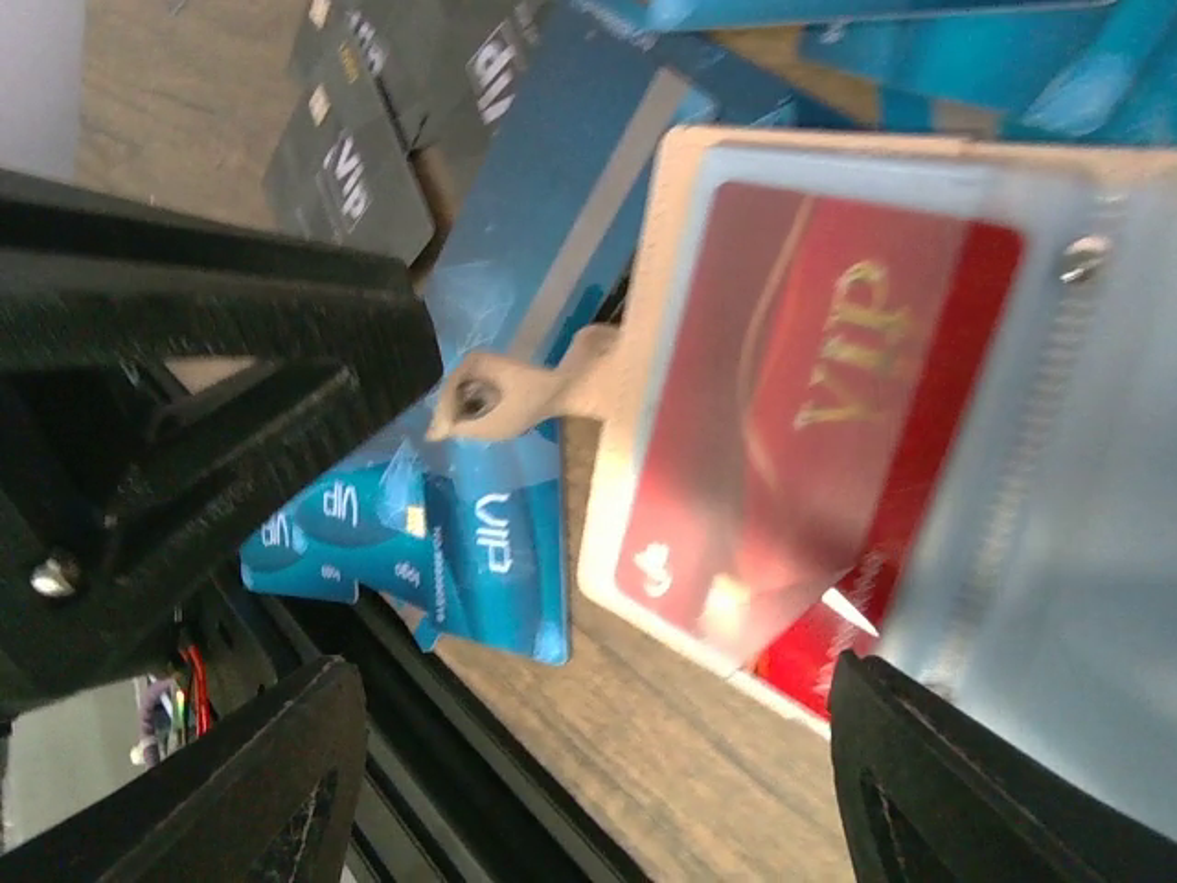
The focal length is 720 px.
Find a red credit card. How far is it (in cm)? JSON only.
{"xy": [839, 317], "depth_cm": 11.9}
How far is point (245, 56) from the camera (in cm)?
27.4
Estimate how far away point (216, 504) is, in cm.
11.1
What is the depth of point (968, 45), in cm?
11.0
